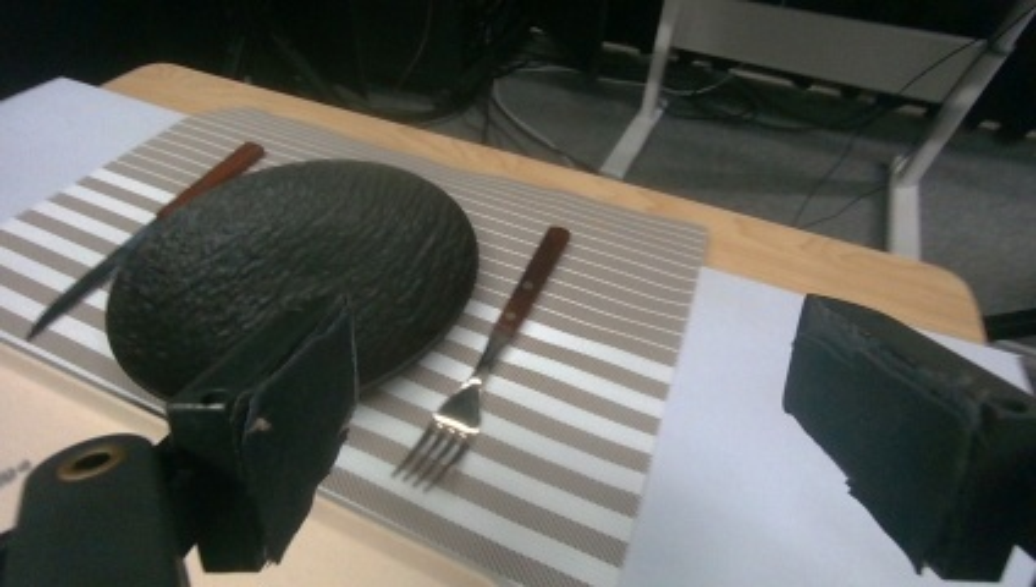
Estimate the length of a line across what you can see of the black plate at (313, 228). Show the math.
Physical span ≈ 20.5 cm
Edge pixels: (117, 283), (476, 270)
Apparent span = √((476 - 117)² + (283 - 270)²) = 359 px
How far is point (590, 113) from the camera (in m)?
1.73
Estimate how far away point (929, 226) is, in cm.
139.2
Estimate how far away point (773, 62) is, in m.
1.44
